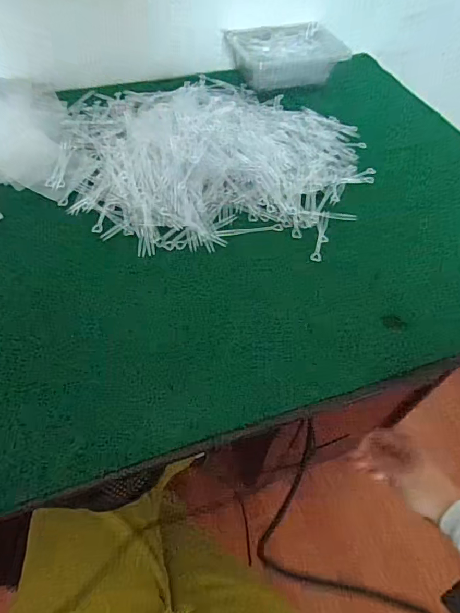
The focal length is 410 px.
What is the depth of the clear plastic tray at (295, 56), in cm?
68.0
